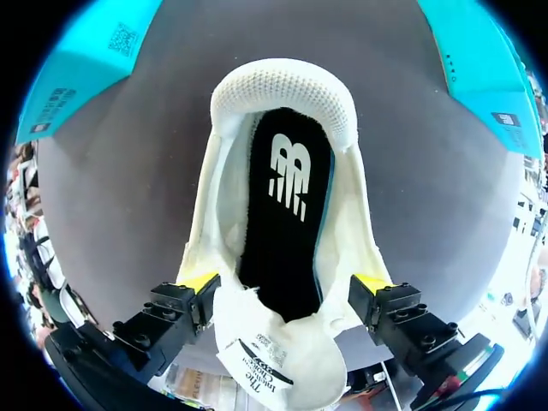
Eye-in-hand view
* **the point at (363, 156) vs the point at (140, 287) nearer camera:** point at (363, 156)
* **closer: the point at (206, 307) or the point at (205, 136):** point at (206, 307)
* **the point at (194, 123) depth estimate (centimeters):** 13.9
